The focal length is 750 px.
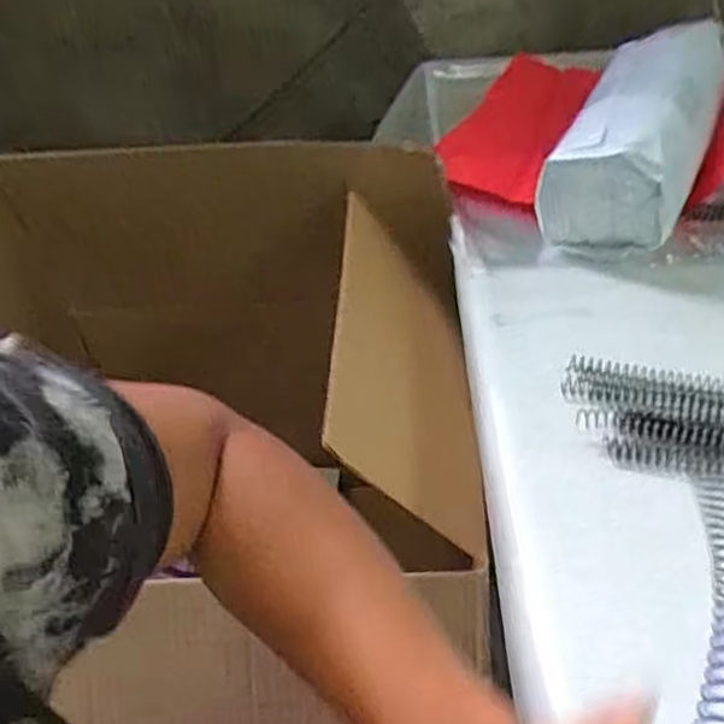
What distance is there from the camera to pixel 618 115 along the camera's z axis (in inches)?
23.74

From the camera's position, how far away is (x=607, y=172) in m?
0.585

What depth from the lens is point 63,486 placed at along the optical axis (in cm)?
25.6

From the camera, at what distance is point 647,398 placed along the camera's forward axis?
0.491m

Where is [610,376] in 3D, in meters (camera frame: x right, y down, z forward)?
(0.175, 0.013, 0.515)

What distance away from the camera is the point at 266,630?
0.312m

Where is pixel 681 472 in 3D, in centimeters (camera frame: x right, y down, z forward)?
(20.0, 7.0, 44.4)

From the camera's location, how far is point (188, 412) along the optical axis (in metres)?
0.352

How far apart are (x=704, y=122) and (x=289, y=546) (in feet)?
1.733

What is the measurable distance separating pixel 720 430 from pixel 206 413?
321mm

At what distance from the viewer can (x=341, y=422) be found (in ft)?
2.409

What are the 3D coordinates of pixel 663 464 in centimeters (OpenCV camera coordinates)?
(19.1, 6.5, 45.1)

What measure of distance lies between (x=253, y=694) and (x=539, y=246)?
0.426 meters

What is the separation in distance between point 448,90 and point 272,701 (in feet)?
2.120

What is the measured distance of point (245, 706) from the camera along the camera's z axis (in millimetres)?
557

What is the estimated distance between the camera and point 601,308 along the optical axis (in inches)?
23.07
